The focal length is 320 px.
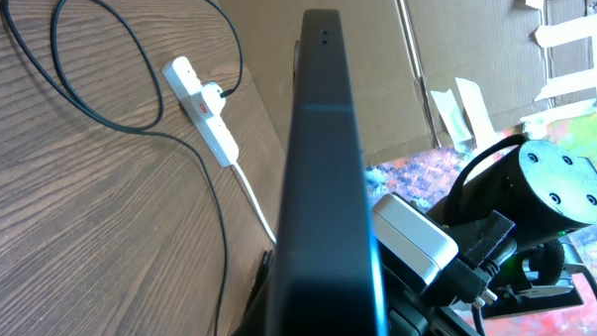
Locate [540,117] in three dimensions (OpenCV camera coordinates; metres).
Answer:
(0.656, -0.137, 0.870)

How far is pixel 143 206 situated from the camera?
39.9cm

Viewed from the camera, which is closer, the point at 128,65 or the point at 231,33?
the point at 128,65

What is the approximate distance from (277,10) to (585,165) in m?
0.79

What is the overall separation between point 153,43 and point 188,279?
0.38 m

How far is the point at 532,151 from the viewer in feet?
0.65

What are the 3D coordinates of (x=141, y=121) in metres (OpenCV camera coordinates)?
(-0.216, -0.064, 0.439)

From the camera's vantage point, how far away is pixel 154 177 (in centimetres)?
43.3

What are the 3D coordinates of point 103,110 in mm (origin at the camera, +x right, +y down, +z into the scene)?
(-235, -69, 383)

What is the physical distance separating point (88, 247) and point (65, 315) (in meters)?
0.06

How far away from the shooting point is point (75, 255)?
30.1 centimetres

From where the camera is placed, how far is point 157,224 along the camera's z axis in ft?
1.36

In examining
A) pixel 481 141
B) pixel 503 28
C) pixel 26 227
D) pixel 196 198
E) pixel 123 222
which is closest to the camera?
pixel 26 227

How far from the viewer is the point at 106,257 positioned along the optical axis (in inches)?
13.01

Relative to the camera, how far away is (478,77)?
846mm

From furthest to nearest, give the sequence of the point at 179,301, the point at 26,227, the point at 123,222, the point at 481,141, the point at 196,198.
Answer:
the point at 481,141 > the point at 196,198 > the point at 179,301 > the point at 123,222 > the point at 26,227

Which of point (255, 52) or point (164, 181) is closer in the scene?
point (164, 181)

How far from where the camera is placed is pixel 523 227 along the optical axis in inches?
7.51

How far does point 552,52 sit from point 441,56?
0.26 meters

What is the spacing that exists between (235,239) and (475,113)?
734mm

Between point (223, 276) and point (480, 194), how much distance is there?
0.42m

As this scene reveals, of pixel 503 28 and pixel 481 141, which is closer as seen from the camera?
pixel 503 28

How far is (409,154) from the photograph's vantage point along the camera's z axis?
0.96 m
